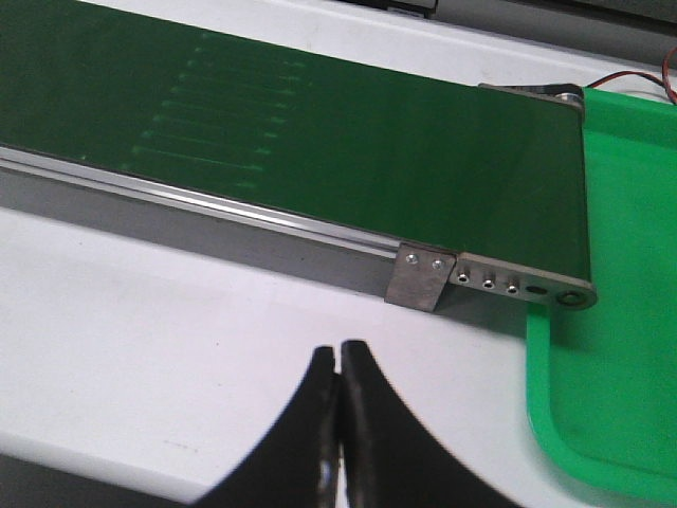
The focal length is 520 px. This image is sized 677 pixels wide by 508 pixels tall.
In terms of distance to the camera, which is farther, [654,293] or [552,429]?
[654,293]

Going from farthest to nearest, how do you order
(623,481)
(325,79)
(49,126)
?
(325,79), (49,126), (623,481)

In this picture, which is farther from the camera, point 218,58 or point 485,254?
point 218,58

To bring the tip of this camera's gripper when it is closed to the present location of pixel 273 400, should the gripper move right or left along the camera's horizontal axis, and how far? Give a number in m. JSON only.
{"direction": "left", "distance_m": 0.040}

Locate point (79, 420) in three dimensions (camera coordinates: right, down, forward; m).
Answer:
(-0.146, 0.102, 0.300)

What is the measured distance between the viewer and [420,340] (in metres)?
0.345

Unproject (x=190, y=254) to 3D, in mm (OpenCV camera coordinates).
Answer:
(-102, 9, 368)

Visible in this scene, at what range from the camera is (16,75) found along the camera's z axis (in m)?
0.352

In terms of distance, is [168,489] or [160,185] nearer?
[168,489]

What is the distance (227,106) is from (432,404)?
23.4cm

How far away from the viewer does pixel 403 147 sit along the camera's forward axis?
0.343 meters

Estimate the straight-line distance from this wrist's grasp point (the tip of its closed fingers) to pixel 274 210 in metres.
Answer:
0.203

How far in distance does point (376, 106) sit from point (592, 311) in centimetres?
20.7

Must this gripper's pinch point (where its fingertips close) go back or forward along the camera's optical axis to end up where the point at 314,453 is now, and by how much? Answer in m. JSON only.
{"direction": "back", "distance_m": 0.045}

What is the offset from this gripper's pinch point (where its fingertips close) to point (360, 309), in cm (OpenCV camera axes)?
(1.4, 1.4, 23.8)

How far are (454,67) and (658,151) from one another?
0.197m

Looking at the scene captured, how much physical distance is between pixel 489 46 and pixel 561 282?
329mm

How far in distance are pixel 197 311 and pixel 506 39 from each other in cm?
41.9

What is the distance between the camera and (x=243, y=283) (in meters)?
0.359

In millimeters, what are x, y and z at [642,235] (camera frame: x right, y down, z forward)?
(237, -5, 406)

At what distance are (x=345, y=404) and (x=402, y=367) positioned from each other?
0.836 feet

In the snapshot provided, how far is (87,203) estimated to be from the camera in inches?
13.91

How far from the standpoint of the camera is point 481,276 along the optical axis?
0.303m

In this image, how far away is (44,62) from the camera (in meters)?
0.361

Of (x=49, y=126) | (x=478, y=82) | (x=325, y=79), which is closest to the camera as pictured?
(x=49, y=126)

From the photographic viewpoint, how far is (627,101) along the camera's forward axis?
0.449 meters

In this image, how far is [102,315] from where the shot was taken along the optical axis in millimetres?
337
